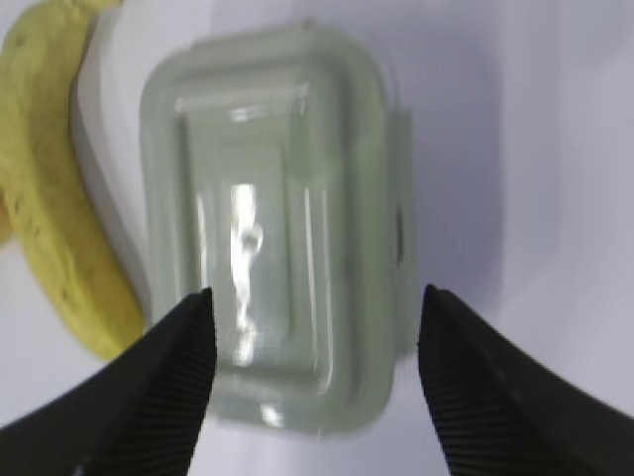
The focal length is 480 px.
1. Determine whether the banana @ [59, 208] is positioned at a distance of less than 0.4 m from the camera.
Yes.
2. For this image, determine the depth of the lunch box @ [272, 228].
About 18 cm.
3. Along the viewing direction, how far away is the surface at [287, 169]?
About 17 cm.
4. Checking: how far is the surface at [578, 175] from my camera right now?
About 19 cm.
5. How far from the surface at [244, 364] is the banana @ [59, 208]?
About 14 cm.
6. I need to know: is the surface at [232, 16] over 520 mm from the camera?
No.
